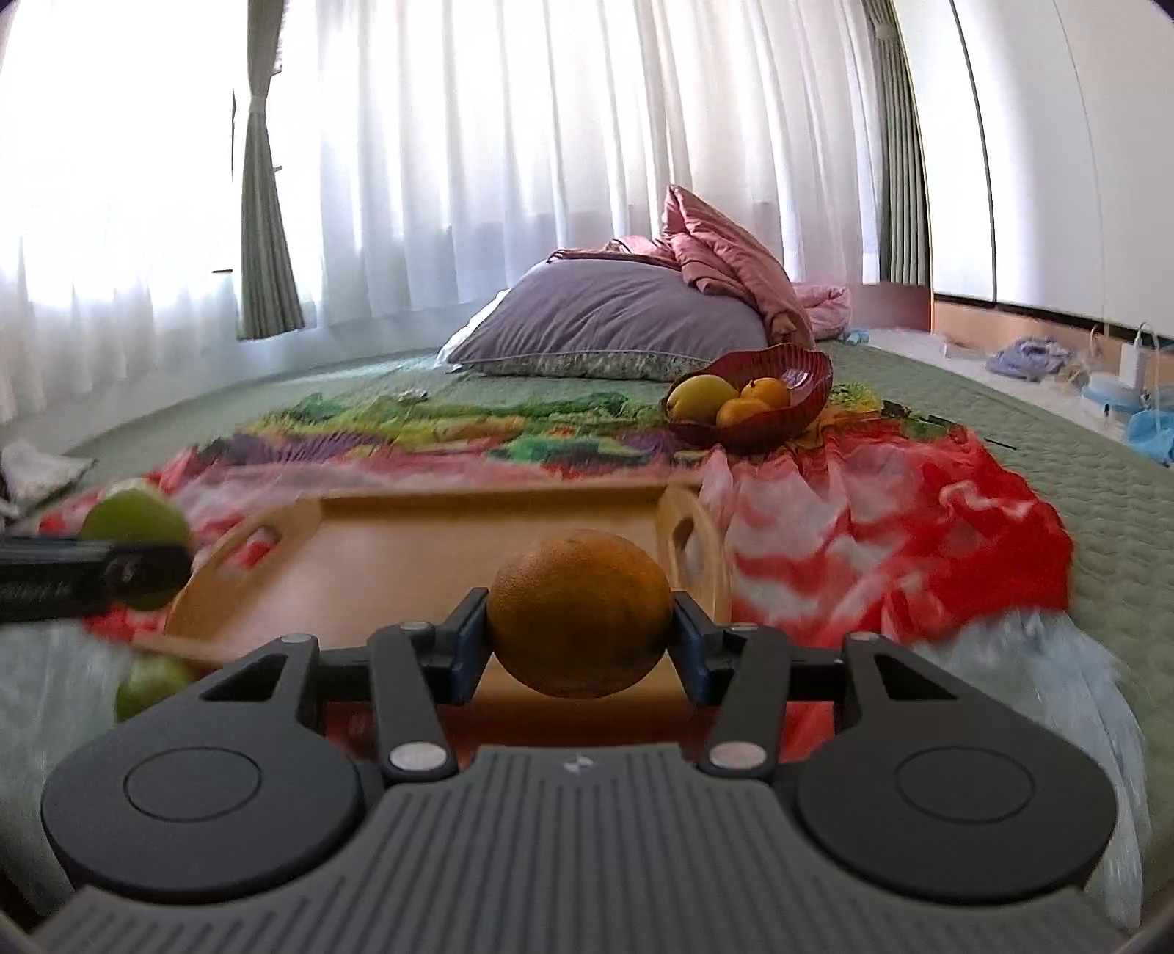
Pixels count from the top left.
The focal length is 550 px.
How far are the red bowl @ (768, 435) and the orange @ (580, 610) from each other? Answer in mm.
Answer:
Between the red bowl @ (768, 435) and the orange @ (580, 610), the distance is 497 mm.
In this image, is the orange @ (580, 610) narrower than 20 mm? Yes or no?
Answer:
No
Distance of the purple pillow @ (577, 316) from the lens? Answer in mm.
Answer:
Looking through the camera, the purple pillow @ (577, 316) is about 1075 mm away.
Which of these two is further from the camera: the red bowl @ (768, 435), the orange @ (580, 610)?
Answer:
Of the red bowl @ (768, 435) and the orange @ (580, 610), the one farther from the camera is the red bowl.
